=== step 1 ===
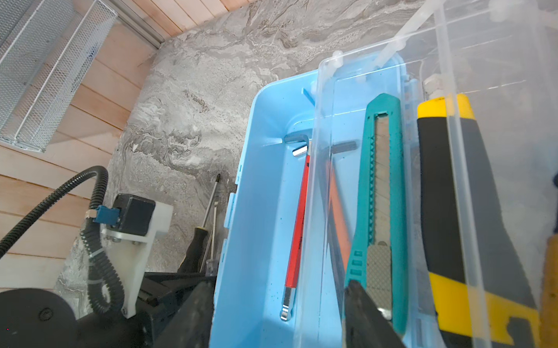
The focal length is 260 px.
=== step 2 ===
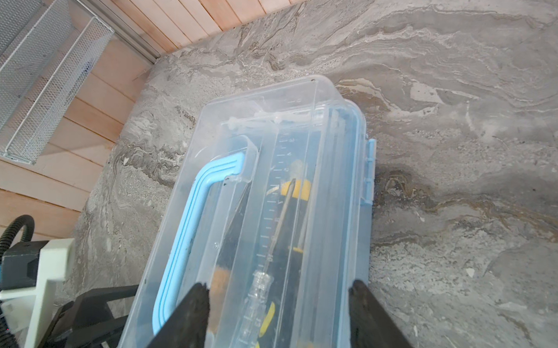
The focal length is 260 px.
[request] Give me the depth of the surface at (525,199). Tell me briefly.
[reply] Roughly 0.20 meters.
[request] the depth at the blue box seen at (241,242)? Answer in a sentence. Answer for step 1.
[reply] Its depth is about 0.25 meters.
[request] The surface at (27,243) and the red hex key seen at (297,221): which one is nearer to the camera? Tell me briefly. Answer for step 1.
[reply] The red hex key seen at (297,221).
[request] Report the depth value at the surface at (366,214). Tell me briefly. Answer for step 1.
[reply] Around 0.17 meters.
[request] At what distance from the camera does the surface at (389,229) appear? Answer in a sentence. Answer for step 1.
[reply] I'd say 0.16 meters.
